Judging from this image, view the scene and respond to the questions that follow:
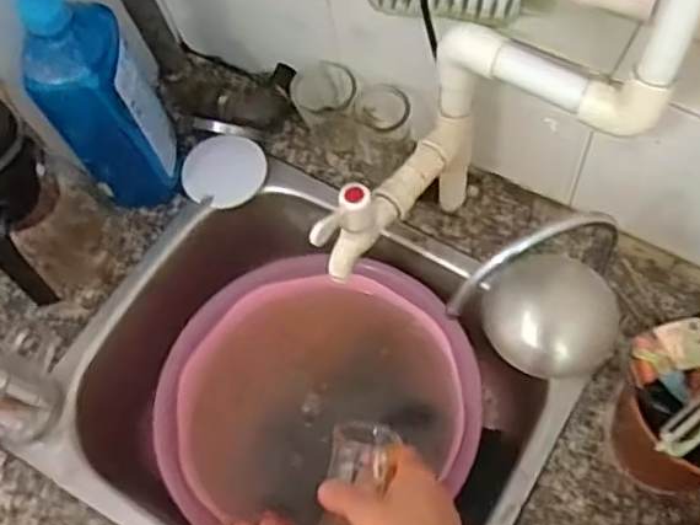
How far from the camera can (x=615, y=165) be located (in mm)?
620

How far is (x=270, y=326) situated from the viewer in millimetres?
727

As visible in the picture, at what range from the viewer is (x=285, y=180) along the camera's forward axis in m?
0.827

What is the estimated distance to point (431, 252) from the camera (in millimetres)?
709

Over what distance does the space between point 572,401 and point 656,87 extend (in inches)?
10.85

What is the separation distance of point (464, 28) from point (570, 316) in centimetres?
24.7

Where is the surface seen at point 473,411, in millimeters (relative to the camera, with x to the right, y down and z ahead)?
(118, 141, 666)

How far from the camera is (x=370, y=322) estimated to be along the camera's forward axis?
72.5 centimetres

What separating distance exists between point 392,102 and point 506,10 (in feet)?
0.521

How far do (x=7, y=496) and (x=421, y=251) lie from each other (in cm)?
42.7

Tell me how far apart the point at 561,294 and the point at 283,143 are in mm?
447

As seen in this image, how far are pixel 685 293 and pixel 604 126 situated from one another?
24.4 centimetres

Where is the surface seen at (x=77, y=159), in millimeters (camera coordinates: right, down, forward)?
(-247, -92, 699)

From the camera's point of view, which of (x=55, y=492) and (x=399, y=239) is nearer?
(x=55, y=492)

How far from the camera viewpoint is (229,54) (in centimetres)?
84.5

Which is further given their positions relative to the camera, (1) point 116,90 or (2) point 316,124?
(2) point 316,124

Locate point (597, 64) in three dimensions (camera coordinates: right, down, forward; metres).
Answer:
(0.192, -0.151, 0.557)

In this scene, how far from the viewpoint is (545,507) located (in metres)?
0.569

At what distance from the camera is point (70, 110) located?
26.24 inches

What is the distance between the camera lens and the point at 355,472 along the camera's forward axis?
0.572 meters
